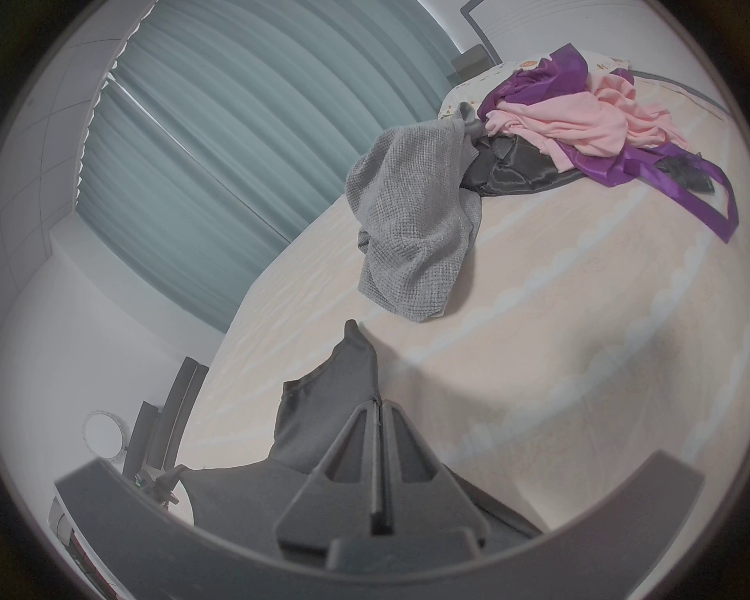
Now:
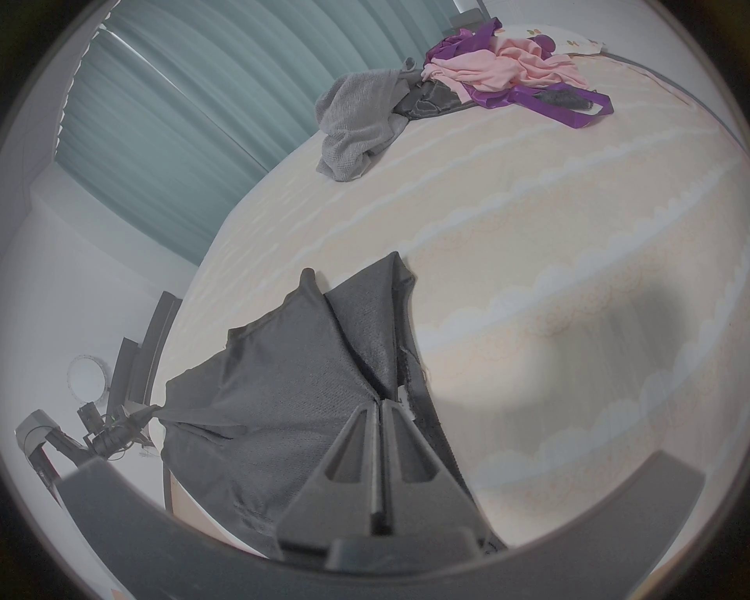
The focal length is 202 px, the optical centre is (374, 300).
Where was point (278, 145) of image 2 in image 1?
[297, 214]
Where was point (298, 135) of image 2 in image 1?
[317, 202]
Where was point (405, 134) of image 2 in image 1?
[491, 227]
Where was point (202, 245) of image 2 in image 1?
[225, 312]
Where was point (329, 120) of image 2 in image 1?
[380, 215]
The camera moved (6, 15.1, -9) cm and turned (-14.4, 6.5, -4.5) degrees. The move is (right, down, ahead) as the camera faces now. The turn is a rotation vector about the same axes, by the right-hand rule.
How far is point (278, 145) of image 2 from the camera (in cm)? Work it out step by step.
Same point in image 1: (297, 214)
Lens distortion: too large to triangulate
Estimated depth ≈ 116.6 cm
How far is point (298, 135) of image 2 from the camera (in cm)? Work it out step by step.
Same point in image 1: (317, 202)
Lens distortion: too large to triangulate
Estimated depth ≈ 112.7 cm
